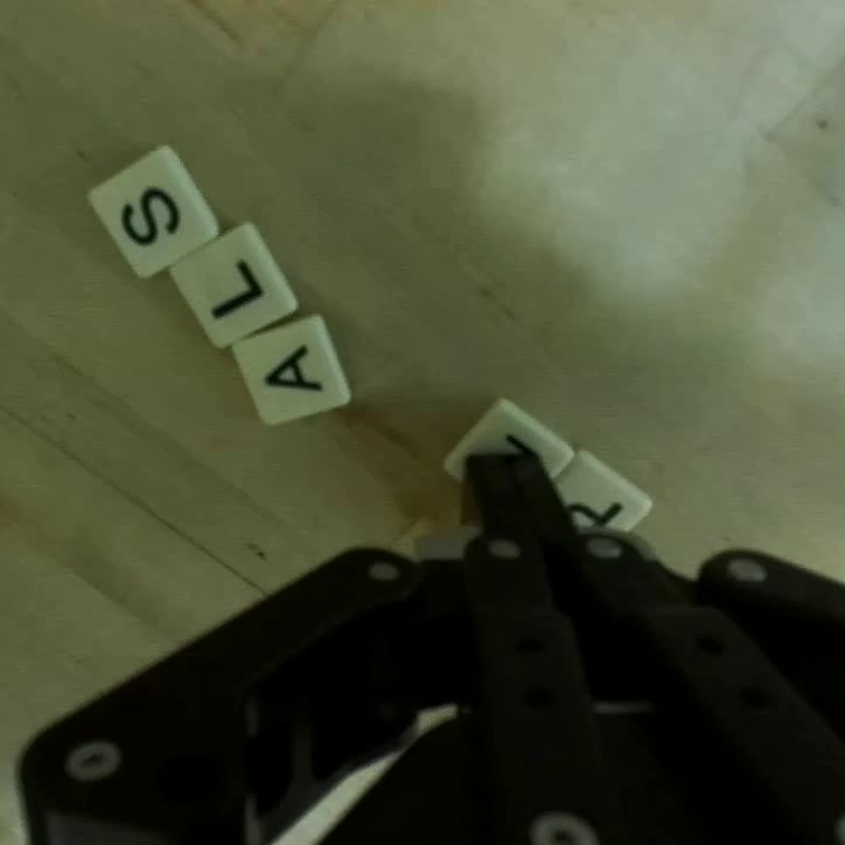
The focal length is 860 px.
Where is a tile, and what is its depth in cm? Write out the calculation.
Location: (151, 207)
Edge pixels: (127, 168), (183, 257)
Size in the image = √((183 − 127)² + (257 − 168)²) = 105 px
Physical size ≈ 1.9 cm
Depth = focal length × physical size ÷ size in the image = 860 × 1.9 ÷ 105 = 15.6 cm
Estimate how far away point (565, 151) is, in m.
0.15
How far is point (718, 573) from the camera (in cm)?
12.0
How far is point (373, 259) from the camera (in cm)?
16.1
